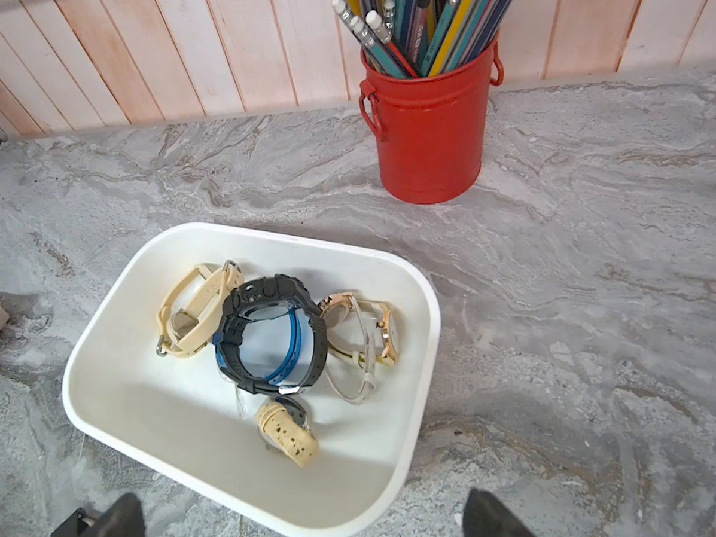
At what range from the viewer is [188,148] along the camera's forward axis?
19.99 inches

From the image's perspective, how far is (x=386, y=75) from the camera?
298mm

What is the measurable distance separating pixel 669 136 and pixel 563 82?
0.108 meters

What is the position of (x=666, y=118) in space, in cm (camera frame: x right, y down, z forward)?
(26.1, -11.9, 38.8)

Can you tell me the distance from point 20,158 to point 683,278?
831 mm

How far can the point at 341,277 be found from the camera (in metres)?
0.304

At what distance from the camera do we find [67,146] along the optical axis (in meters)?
0.577

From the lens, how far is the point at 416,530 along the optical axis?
0.796 ft

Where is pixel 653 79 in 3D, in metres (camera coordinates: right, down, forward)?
(0.268, -0.161, 0.416)

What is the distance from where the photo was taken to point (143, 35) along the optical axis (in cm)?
49.4

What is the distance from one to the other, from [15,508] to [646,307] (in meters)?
0.495

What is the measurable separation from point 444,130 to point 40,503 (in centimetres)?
41.9

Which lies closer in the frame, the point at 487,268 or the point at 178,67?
the point at 487,268

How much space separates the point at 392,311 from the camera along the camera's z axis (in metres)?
0.294

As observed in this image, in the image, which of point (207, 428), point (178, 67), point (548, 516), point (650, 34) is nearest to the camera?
point (548, 516)

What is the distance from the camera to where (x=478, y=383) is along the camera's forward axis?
285 millimetres

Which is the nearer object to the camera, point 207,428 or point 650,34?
point 207,428
